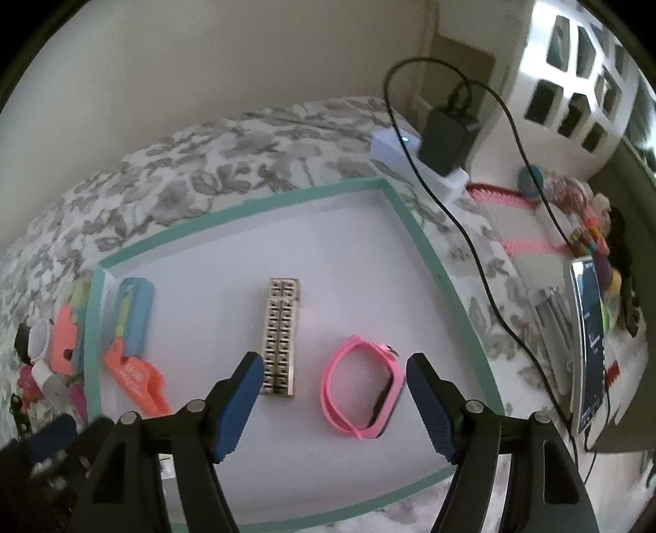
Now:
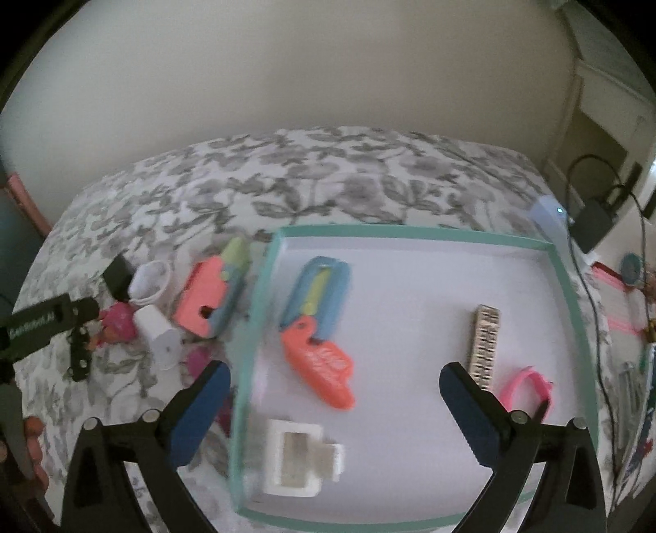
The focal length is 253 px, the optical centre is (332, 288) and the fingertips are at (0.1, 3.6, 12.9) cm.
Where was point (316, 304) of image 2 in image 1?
[123, 324]
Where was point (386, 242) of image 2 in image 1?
[183, 241]
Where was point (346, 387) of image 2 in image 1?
[149, 396]
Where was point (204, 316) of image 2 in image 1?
[68, 358]
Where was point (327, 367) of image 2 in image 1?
[133, 381]
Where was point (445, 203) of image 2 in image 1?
[256, 177]
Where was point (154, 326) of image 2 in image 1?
[41, 377]
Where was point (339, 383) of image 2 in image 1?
[141, 393]
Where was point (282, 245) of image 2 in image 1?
[106, 277]
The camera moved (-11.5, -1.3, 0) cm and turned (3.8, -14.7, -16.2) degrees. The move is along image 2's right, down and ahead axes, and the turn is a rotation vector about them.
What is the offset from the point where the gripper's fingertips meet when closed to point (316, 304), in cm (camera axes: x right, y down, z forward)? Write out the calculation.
In image 1: (123, 324)
Lens distortion: too large to triangulate
Depth ≈ 18.6 cm
Right of the camera = (x − centre x) × depth ÷ focal length = (316 − 332) × 18.6 ÷ 253 = -1.2 cm
Down from the camera = (y − centre y) × depth ÷ focal length = (304 − 288) × 18.6 ÷ 253 = 1.2 cm
From the fingertips = (right, down, depth) − fingertips = (-1.2, 1.2, 18.6) − (0.1, 3.6, 12.9) = (-1.3, -2.4, 5.7) cm
If I closed now, would that point be between the fingertips? no
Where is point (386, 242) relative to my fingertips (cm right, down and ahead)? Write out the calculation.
In image 1: (183, 241)
Lens distortion: too large to triangulate
Depth ≈ 22.1 cm
Right of the camera ≈ 4.8 cm
Down from the camera ≈ -4.2 cm
From the fingertips = (right, down, depth) − fingertips = (4.8, -4.2, 22.1) − (0.1, 3.6, 12.9) = (4.7, -7.8, 9.2) cm
If I closed now, would that point be between the fingertips? no
